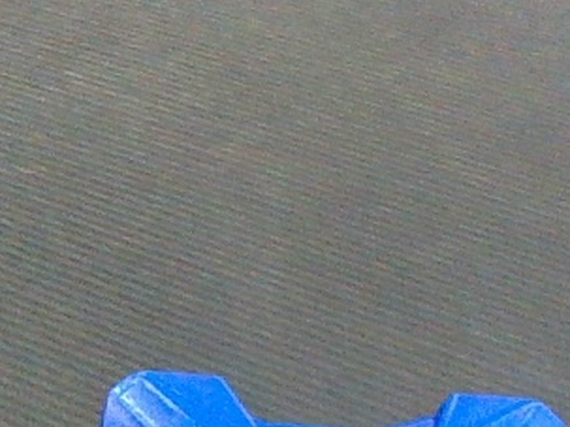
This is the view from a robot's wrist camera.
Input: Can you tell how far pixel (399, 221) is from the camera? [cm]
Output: That's 21.7 centimeters.
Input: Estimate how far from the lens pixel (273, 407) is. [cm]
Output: 17.4 centimeters.
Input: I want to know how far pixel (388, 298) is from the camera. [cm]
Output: Somewhere near 19.8 centimeters.
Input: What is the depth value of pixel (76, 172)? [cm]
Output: It's about 21.6 centimeters away.
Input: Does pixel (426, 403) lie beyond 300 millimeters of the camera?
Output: No.
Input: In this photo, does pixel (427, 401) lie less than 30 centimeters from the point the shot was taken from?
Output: Yes.
